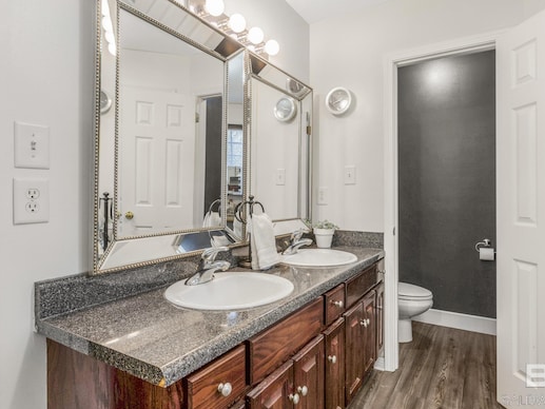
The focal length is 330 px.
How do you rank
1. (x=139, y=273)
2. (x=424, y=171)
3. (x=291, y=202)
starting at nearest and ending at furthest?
(x=139, y=273) < (x=291, y=202) < (x=424, y=171)

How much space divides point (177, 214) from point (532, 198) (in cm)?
165

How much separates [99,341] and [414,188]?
2863mm

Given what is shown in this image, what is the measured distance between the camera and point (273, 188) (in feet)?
6.52

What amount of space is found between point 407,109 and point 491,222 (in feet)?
4.12

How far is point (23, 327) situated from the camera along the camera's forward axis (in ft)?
3.07

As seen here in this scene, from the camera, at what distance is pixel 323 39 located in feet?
7.91

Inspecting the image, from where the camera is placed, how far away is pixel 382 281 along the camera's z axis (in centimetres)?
209

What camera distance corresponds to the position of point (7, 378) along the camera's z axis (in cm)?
91

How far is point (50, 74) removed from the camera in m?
0.99

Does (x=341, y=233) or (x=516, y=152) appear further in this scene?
(x=341, y=233)

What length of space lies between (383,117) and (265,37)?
0.88m

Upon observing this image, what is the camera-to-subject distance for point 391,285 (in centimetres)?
213

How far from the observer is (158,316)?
0.96 m

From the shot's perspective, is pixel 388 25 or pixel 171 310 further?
pixel 388 25

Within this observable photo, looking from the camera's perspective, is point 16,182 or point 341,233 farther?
point 341,233

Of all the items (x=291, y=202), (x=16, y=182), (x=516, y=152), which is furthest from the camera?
(x=291, y=202)

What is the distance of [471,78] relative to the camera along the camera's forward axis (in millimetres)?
2745

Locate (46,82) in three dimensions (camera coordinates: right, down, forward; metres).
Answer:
(-0.63, -0.34, 0.98)

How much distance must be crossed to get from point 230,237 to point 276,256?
0.24 m

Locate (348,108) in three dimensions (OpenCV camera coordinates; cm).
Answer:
(52, -66, 226)

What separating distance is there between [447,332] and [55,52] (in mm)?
3153

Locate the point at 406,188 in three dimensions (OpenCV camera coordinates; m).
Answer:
(1.27, -0.15, 3.08)
